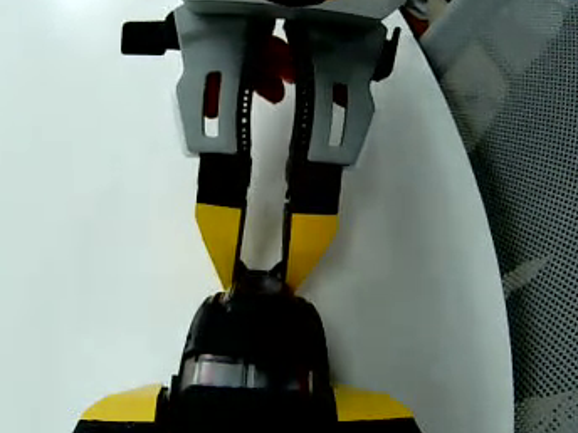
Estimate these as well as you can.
**Question:** What's the distance from my viewpoint to point (x=249, y=118)?
A. 15.4 cm
B. 22.7 cm
**Answer:** A.

**Question:** Estimate the camera's range to point (x=199, y=212).
A. 9.4 cm
B. 15.6 cm
**Answer:** B.

**Question:** I'm trying to tell which is farther from the camera, point (x=513, y=376) or point (x=73, y=99).
A. point (x=73, y=99)
B. point (x=513, y=376)
**Answer:** A.

**Question:** Distance between point (x=69, y=348) and point (x=199, y=212) please
A. 10.8 cm
B. 5.3 cm
**Answer:** A.

**Question:** Is the gap between the camera and point (x=395, y=212) smaller than 49 cm?
A. Yes
B. No
**Answer:** A.

**Question:** Tell me the distance between the camera and point (x=69, y=348).
A. 33.7 cm
B. 7.4 cm
C. 3.5 cm
D. 15.8 cm
**Answer:** D.

**Question:** In this picture, how far from the camera is point (x=247, y=151)?
A. 15.5 cm
B. 3.7 cm
C. 7.6 cm
D. 31.8 cm
**Answer:** A.

